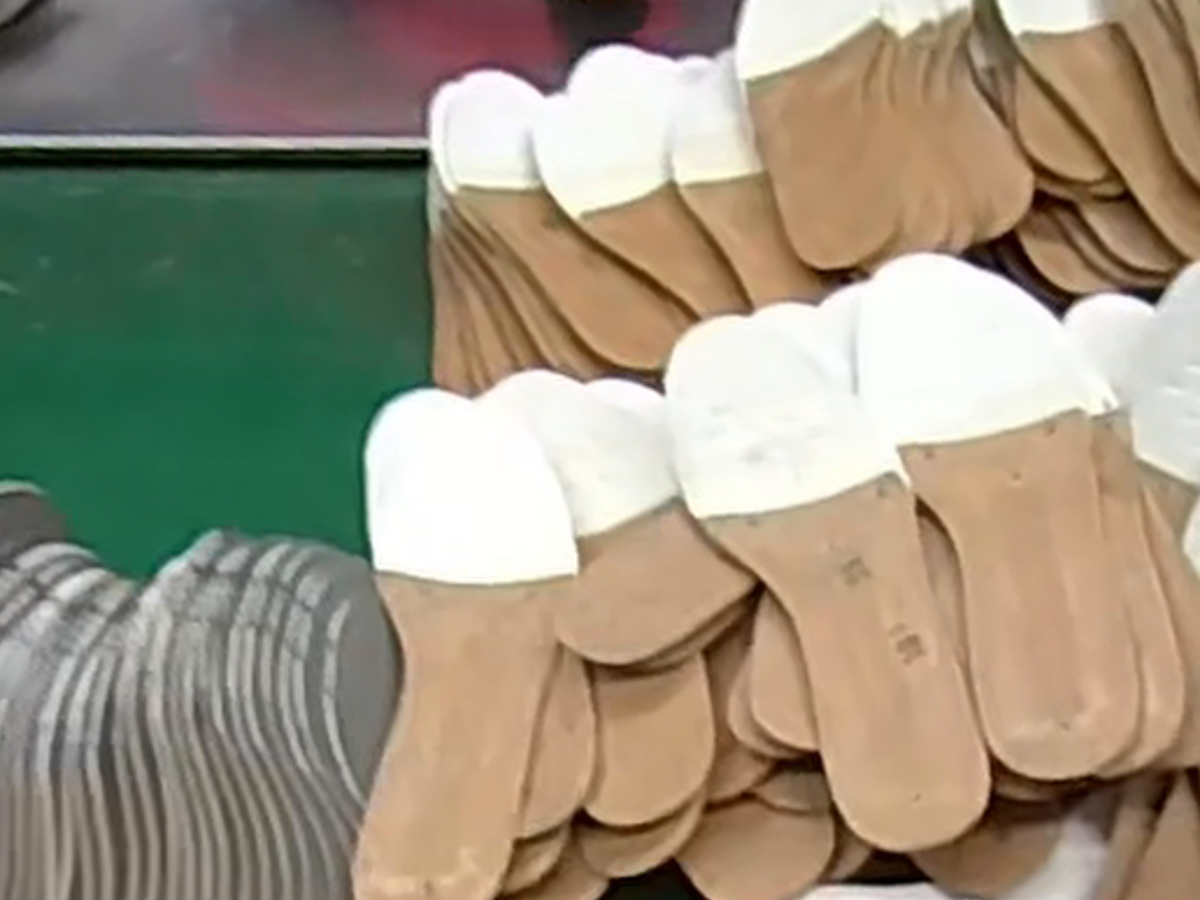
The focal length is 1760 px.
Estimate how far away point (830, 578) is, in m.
0.66
